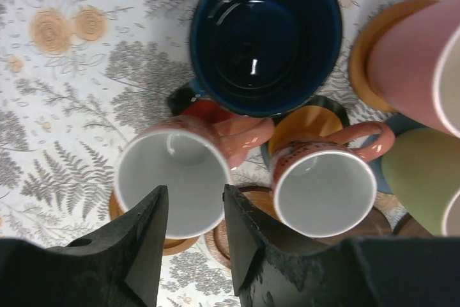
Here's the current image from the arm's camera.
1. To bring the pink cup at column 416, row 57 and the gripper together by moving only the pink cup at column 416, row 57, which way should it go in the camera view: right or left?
left
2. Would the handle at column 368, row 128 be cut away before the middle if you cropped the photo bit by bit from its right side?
yes
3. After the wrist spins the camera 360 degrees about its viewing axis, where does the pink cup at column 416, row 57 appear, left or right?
right
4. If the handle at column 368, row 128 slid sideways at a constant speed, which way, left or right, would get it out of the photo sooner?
right
